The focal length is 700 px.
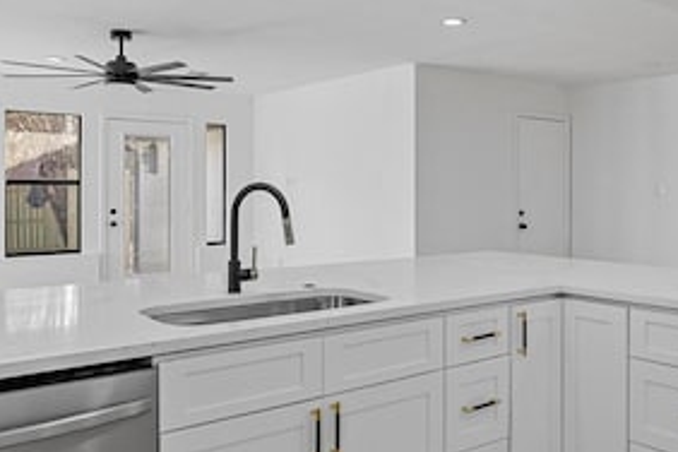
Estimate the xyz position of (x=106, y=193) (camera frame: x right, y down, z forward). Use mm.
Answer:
(-2320, -357, 7466)

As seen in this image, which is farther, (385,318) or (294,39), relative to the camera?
(294,39)

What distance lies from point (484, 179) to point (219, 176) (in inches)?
130

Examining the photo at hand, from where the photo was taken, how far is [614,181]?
6873 mm

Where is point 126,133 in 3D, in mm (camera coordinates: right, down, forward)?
(-2178, -993, 7582)

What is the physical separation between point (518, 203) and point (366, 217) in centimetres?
152

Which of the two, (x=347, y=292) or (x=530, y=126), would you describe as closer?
(x=347, y=292)

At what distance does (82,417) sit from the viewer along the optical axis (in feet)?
5.20

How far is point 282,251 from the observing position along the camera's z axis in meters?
8.18

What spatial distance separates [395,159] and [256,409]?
4.62 m

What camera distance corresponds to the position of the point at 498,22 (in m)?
4.44

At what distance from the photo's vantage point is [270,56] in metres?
5.83

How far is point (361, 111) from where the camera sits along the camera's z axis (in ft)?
21.9

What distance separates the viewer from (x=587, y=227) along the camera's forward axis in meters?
7.15

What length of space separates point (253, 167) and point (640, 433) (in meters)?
6.78

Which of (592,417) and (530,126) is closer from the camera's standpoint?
(592,417)

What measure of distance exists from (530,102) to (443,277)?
15.4 ft

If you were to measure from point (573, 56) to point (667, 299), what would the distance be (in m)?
3.92

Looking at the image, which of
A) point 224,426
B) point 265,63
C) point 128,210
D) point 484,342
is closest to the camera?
point 224,426

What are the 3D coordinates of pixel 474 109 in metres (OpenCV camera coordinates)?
(1.29, -1.10, 6.37)

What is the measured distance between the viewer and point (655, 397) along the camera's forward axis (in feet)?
7.10

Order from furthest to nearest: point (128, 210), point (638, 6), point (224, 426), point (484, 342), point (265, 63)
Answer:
1. point (128, 210)
2. point (265, 63)
3. point (638, 6)
4. point (484, 342)
5. point (224, 426)

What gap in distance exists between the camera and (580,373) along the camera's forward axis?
241cm
